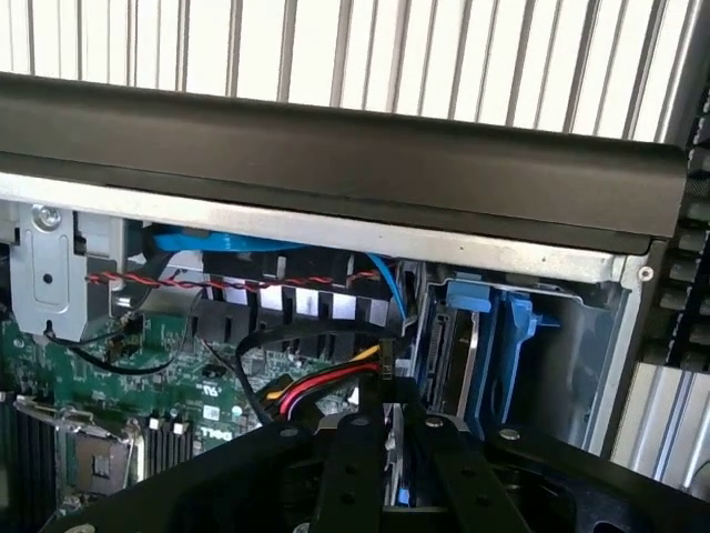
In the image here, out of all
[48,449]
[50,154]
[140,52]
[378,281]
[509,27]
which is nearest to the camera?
[50,154]

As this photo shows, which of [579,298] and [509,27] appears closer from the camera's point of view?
[579,298]

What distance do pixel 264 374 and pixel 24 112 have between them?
23.3 centimetres

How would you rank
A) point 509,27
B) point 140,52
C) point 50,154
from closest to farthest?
point 50,154 < point 509,27 < point 140,52

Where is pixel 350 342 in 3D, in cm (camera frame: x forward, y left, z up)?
(24.4, 0.3, -4.0)

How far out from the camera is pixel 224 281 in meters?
0.242

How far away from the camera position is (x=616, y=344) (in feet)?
0.498

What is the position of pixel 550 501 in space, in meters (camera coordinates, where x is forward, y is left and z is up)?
(0.092, -0.042, -0.049)

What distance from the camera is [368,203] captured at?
0.499ft

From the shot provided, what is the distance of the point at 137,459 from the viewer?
368 mm

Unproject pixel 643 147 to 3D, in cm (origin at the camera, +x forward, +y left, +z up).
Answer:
(14.4, -9.6, 4.1)

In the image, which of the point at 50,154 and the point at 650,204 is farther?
the point at 50,154

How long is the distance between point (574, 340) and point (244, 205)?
0.505 feet

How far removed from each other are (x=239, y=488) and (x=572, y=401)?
0.156 m

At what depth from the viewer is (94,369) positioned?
359 millimetres

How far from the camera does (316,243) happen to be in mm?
158

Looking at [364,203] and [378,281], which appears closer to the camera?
[364,203]

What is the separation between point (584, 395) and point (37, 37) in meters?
0.439

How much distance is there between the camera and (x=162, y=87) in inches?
12.99

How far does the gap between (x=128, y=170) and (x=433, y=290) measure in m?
0.127

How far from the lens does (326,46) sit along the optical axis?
0.313 metres

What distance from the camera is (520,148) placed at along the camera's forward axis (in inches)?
5.73

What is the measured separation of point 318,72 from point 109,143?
7.74 inches
